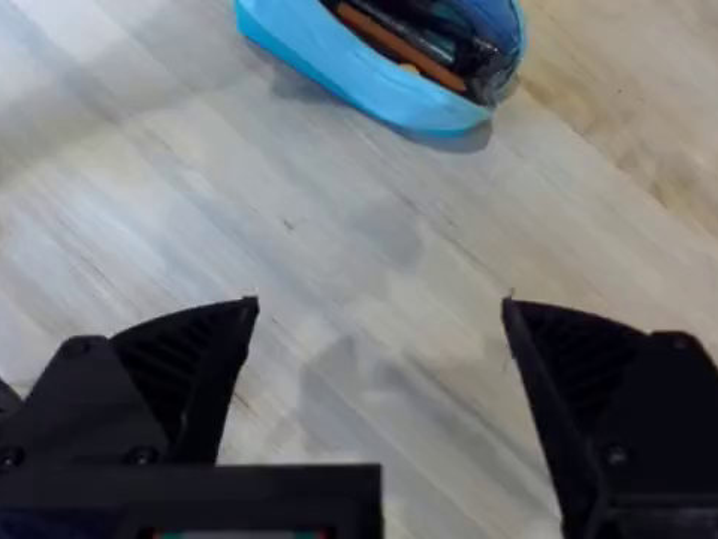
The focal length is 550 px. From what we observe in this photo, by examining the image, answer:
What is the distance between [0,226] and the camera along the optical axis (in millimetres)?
450

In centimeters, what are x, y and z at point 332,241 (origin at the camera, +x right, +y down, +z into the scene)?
(-2.1, -2.2, 43.7)

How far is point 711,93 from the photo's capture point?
43.5cm

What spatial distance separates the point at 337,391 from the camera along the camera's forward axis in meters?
0.425

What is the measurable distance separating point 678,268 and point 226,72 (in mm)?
396

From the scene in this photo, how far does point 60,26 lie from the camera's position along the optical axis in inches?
18.26

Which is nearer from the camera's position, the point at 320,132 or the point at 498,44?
the point at 498,44

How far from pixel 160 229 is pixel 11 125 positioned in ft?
0.510

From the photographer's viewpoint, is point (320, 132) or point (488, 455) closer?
point (488, 455)

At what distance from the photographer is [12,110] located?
1.505 feet

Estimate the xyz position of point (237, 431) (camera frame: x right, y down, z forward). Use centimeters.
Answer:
(-9.3, 12.5, 42.6)

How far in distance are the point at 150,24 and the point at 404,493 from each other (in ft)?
1.415

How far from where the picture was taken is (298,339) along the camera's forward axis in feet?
1.413

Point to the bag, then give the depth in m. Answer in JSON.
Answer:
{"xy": [383, 53], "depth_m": 0.414}

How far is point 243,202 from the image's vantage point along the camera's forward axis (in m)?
0.443

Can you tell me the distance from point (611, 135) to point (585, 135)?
0.067 feet

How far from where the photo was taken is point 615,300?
1.387ft

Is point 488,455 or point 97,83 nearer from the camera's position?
point 488,455
